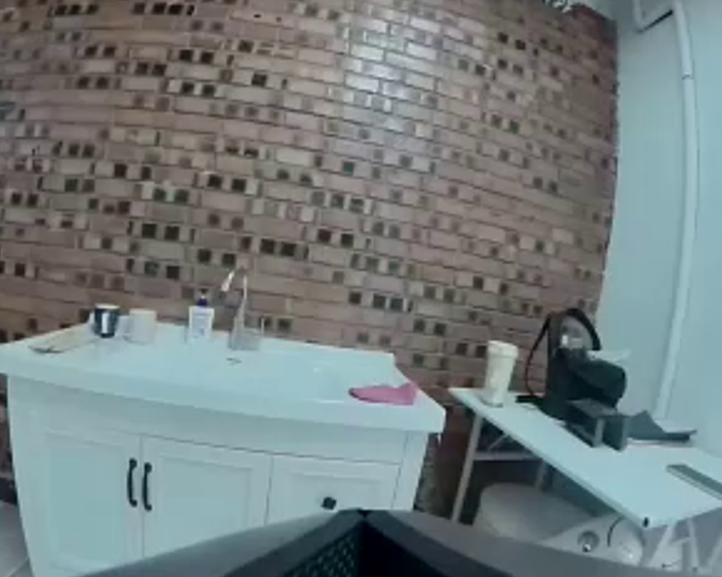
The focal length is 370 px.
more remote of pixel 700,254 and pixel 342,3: pixel 342,3
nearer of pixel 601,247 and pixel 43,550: pixel 43,550
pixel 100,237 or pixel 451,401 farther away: pixel 451,401
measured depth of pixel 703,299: 109.1 cm
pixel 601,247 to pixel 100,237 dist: 204.0 cm
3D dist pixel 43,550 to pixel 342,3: 204.6 cm
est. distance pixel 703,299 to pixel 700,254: 17.1 cm
